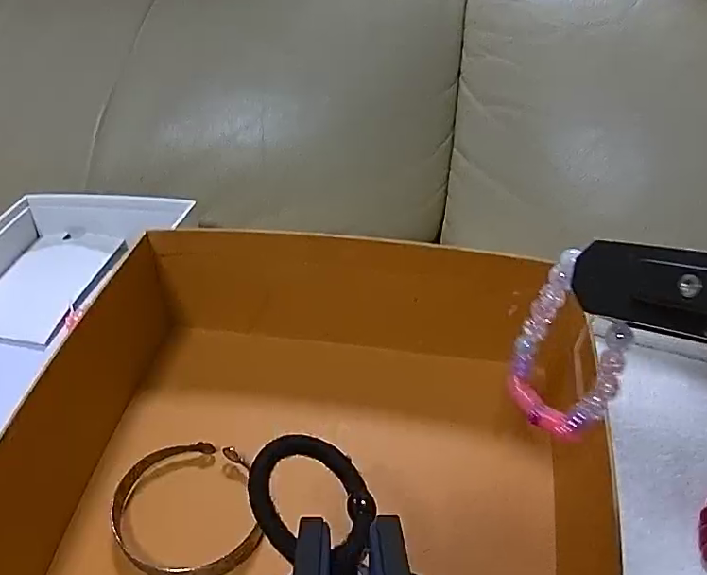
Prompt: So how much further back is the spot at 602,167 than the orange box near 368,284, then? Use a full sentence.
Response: From the viewpoint, the spot at 602,167 is farther than the orange box near 368,284 by approximately 7.4 cm.

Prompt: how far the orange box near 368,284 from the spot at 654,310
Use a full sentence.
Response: distance from the orange box near 368,284 to the spot at 654,310 is roughly 15.6 cm

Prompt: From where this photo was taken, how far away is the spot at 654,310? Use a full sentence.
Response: The z-distance from the camera to the spot at 654,310 is 11.6 cm.

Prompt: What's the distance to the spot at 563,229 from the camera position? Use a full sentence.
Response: The distance from the camera to the spot at 563,229 is 34.1 cm.

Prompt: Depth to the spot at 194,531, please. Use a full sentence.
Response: The distance between the camera and the spot at 194,531 comes out to 19.7 cm.

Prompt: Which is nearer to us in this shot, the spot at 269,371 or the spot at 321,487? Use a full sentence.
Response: From the camera's viewpoint, the closer of the spot at 269,371 and the spot at 321,487 is the spot at 321,487.

